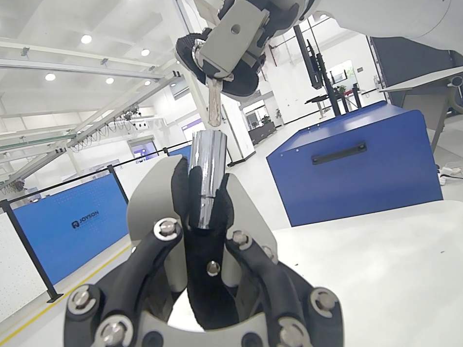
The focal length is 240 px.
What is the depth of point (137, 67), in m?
6.14
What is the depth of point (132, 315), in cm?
6.5
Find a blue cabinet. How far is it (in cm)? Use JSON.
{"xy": [354, 171], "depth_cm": 63.6}
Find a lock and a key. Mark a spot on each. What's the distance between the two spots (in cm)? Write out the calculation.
Lock: pixel (209, 151), depth ≈ 12.5 cm
Key: pixel (214, 105), depth ≈ 14.6 cm
Offset in the image plane ≈ 3.1 cm
Depth offset = 14.6 - 12.5 = 2.1 cm
Distance = sqrt(offset in the image plane^2 + depth offset^2) = sqrt(3.1^2 + 2.1^2) = 3.7 cm
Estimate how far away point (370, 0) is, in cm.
22.9
